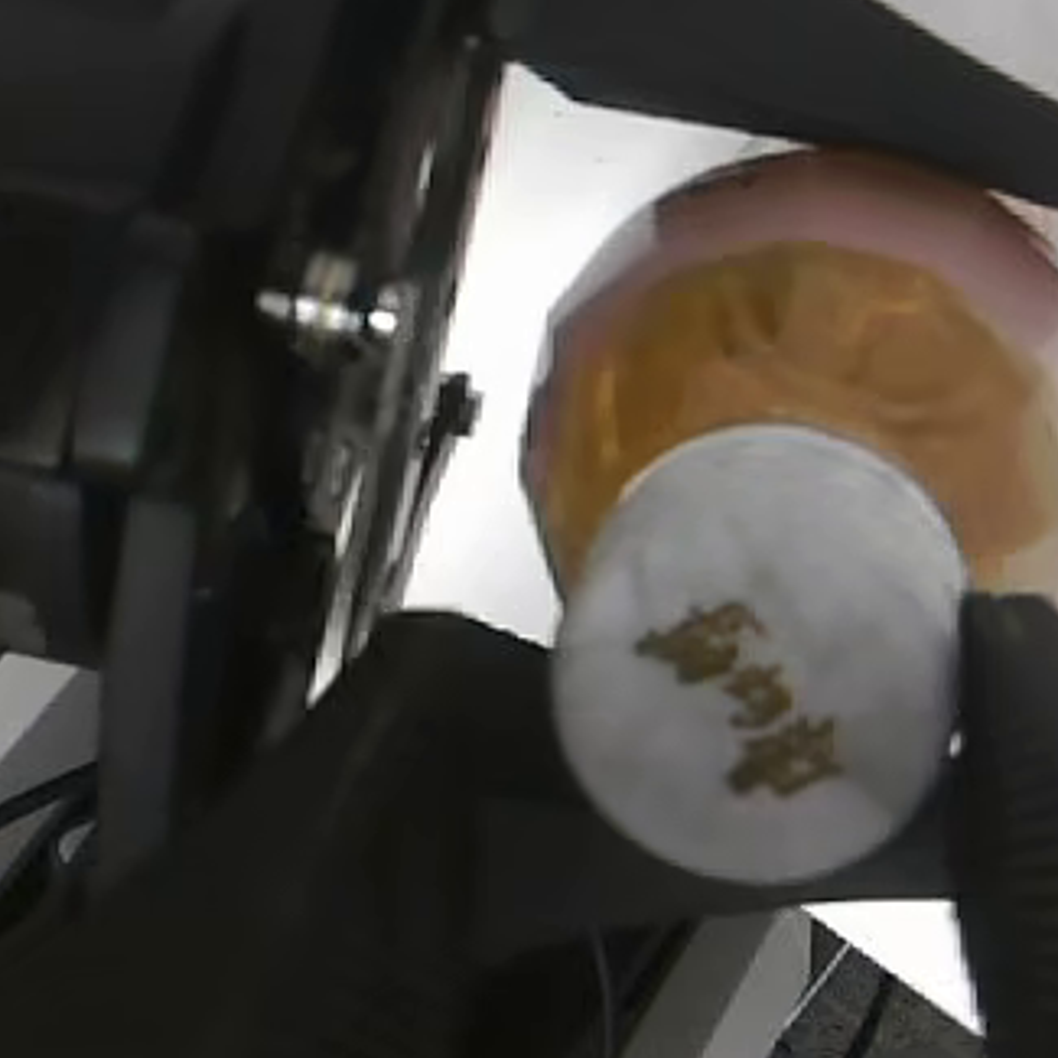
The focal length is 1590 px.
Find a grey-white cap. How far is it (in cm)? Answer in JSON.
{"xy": [763, 613], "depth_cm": 10.8}
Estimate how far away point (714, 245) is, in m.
0.153
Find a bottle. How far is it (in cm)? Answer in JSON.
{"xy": [828, 408], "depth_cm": 14.1}
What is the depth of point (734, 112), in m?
0.148
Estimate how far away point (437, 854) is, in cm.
10.7
